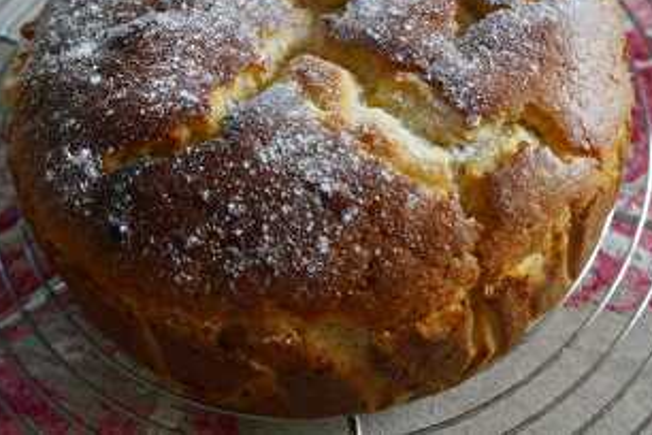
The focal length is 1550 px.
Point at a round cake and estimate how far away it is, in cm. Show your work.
Pixel: (322, 124)
Opposite edges: (24, 214), (621, 35)
Size in pixels = sqrt((621 - 24)^2 + (214 - 35)^2) = 623 px
Real size ≈ 20.5 cm
Distance from the camera = focal length * real size / size in pixels = 1550 * 20.5 / 623 = 51.0 cm
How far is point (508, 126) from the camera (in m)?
0.507
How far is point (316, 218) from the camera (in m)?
0.483
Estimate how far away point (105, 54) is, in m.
0.525
